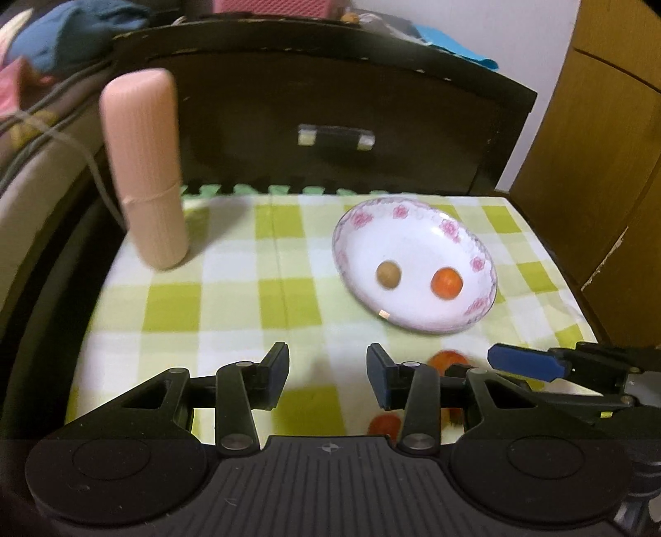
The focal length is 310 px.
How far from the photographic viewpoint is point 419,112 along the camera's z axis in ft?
1.12

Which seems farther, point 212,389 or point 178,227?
point 178,227

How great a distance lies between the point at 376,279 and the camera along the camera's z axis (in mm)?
316

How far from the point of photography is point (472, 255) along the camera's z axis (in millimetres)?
341

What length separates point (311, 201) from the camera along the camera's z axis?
15.32 inches

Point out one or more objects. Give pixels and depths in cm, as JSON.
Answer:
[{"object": "metal handle", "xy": [336, 136], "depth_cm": 34.1}, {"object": "green-and-white checked tablecloth", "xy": [231, 306], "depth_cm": 27.7}]

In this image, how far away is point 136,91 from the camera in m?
0.15

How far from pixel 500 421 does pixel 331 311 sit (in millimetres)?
235

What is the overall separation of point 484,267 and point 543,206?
2.348 ft

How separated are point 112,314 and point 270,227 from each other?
200 mm

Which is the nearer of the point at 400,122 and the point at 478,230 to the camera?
the point at 400,122

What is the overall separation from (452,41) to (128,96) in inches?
22.76

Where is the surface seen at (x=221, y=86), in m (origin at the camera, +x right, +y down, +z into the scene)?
(-0.123, -0.219, 0.286)

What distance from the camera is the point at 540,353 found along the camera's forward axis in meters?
0.16

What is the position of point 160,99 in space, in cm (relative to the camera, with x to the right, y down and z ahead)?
(-12.0, -12.8, 16.8)

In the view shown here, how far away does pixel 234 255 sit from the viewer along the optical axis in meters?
0.32

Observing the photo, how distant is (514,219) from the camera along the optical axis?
43.5 centimetres

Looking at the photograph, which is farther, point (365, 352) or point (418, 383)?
point (365, 352)
